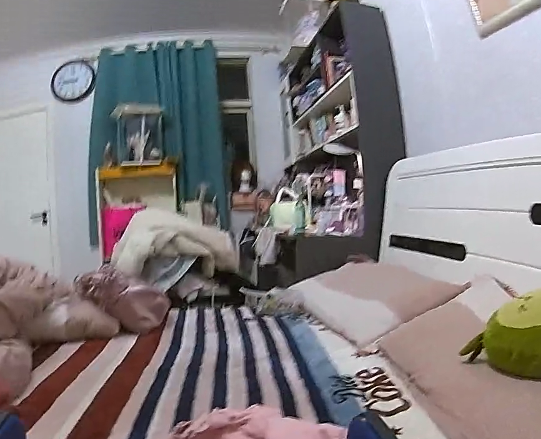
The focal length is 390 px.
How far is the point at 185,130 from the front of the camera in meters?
3.197

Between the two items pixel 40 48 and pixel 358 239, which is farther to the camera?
pixel 40 48

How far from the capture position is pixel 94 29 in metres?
2.965

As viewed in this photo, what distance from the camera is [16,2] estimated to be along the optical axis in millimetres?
2189

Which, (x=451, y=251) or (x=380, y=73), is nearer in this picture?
(x=451, y=251)

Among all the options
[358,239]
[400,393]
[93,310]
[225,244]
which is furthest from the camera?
[225,244]

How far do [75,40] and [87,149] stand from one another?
1146mm

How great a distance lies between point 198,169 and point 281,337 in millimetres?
2285

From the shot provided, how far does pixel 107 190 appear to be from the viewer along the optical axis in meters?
2.993

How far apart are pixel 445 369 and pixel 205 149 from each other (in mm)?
2836

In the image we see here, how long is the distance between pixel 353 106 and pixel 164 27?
2.227 m

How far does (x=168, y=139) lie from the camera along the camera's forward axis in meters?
3.158

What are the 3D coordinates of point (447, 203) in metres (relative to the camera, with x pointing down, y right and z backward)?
(-0.088, 0.657, -1.316)

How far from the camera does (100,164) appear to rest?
9.906 feet

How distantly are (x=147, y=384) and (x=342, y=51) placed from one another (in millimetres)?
2149

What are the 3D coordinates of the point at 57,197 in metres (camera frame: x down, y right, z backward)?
(-0.270, -1.872, -3.054)

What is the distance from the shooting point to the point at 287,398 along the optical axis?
0.746 m

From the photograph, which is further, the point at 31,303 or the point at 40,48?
the point at 40,48

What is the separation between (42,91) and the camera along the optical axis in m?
3.060

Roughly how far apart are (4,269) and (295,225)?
128.4cm

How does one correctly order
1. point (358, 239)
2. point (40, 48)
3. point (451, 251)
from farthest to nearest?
point (40, 48), point (358, 239), point (451, 251)

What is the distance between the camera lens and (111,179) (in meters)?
2.998

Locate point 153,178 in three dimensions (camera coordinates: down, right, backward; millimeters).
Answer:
(-359, -949, -3067)
